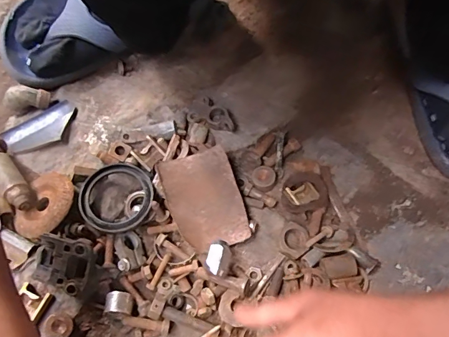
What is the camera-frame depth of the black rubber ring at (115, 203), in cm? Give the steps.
Edge pixels: (77, 198), (153, 198)
Physical size across the view ≈ 7.7 cm
Size in pixels = 153 - 77 = 76 px
Focal length ≈ 410 px
Depth = focal length · physical size / size in pixels = 410 · 7.7 / 76 = 41.5 cm
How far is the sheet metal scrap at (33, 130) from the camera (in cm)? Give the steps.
Edge pixels: (7, 150), (77, 111)
Physical size across the view ≈ 8.8 cm
Size in pixels = √((77 - 7)² + (150 - 111)²) = 80 px
Depth = focal length · physical size / size in pixels = 410 · 8.8 / 80 = 45.1 cm
